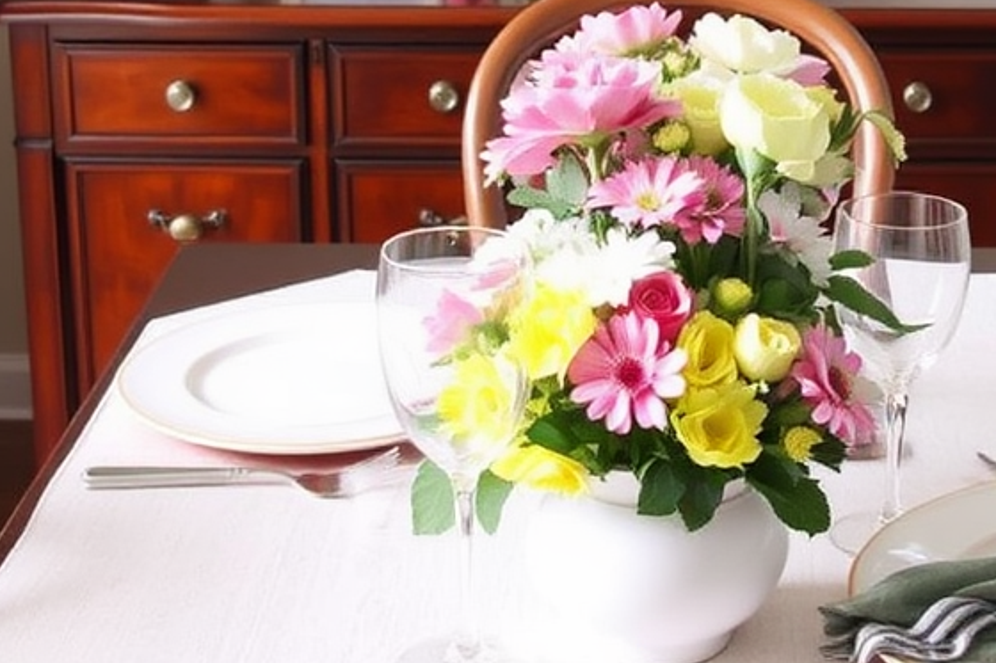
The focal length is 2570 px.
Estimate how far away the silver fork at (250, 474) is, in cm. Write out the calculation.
Opposite edges: (87, 486), (415, 464)
True size ~ 22.4 cm
Apparent size = sqrt((415 - 87)**2 + (486 - 464)**2) = 329 px
Distance = focal length * true size / apparent size = 2570 * 22.4 / 329 = 175.0 cm
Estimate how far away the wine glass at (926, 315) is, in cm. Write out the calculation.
Opposite edges: (865, 197), (858, 550)
True size ~ 21.4 cm
Apparent size = sqrt((865 - 858)**2 + (550 - 197)**2) = 353 px
Distance = focal length * true size / apparent size = 2570 * 21.4 / 353 = 155.8 cm
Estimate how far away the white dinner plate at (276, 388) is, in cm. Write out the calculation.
Opposite edges: (118, 393), (382, 370)
True size ~ 19.6 cm
Apparent size = sqrt((382 - 118)**2 + (393 - 370)**2) = 265 px
Distance = focal length * true size / apparent size = 2570 * 19.6 / 265 = 190.1 cm
